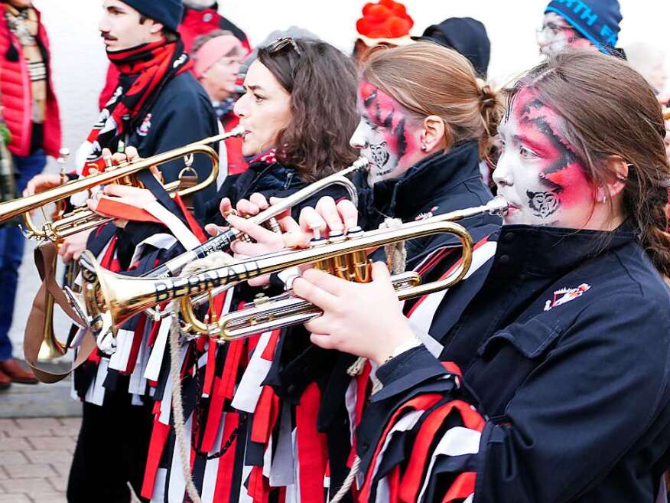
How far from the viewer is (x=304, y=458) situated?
2.83 meters

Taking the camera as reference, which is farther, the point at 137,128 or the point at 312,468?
the point at 137,128

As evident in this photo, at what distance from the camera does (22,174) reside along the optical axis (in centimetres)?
567

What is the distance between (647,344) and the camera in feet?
6.34

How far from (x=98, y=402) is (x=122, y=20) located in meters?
1.48

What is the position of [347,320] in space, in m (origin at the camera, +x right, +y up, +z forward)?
(0.02, -0.12, 2.05)

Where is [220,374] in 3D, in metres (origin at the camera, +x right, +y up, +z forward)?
(-0.31, -0.33, 3.23)

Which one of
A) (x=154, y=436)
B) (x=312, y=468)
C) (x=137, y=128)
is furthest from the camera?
(x=137, y=128)

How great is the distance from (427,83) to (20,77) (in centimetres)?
306

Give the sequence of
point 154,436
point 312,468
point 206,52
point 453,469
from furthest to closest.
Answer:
point 206,52 → point 154,436 → point 312,468 → point 453,469

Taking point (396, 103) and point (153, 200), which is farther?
point (153, 200)

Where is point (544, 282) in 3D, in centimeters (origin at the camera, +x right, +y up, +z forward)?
(37, -6, 214)

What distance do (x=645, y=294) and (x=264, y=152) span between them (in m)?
1.73

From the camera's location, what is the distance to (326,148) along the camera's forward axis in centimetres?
344

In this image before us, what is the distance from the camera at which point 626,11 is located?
7246 mm

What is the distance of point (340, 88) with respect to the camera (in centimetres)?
352

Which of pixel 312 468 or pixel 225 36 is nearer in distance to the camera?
pixel 312 468

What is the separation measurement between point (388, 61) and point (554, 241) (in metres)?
1.02

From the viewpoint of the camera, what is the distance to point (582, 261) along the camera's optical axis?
82.9 inches

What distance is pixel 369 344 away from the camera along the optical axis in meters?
2.04

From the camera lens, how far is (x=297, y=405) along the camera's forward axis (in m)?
2.74

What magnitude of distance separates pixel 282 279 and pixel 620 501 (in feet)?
2.53

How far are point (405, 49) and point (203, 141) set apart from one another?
106cm
